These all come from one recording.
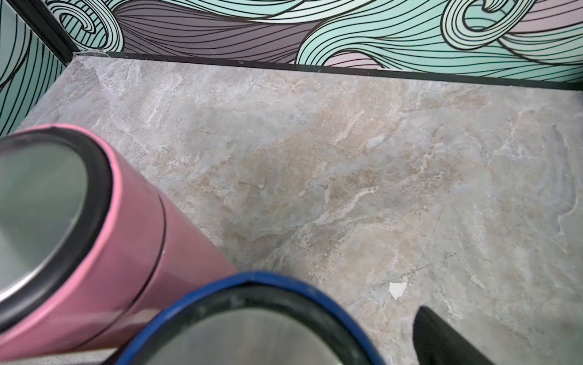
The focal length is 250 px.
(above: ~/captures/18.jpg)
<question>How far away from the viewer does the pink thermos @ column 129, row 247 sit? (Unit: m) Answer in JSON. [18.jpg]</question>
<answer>{"answer_m": 0.075}</answer>
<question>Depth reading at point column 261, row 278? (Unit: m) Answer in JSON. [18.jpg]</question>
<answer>{"answer_m": 0.067}</answer>
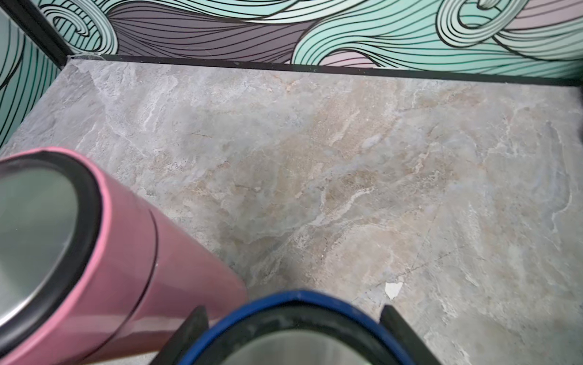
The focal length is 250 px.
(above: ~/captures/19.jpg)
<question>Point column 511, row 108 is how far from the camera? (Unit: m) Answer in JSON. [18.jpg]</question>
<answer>{"answer_m": 0.369}</answer>
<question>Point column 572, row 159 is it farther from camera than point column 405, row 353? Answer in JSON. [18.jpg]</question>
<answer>{"answer": true}</answer>
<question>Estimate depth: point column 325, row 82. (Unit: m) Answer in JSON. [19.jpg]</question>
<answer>{"answer_m": 0.406}</answer>
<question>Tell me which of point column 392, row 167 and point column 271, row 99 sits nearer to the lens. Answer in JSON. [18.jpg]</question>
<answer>{"answer": "point column 392, row 167"}</answer>
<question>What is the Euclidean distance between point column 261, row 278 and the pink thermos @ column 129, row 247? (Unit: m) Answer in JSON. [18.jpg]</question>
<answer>{"answer_m": 0.042}</answer>
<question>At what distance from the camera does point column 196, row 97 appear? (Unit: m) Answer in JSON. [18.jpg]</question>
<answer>{"answer_m": 0.401}</answer>
